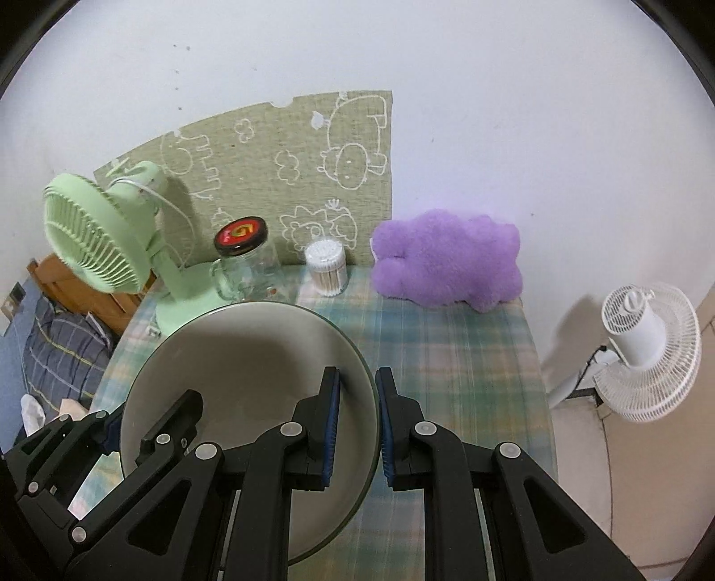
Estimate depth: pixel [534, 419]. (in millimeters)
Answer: 264 millimeters.
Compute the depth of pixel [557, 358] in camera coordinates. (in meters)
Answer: 0.634 meters.
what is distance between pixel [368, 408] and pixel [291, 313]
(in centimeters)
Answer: 6.4 centimeters.
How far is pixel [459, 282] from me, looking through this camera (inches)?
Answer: 13.8 inches.
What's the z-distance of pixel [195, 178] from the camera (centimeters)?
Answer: 36.2 centimeters.
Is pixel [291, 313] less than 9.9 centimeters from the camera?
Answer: No.
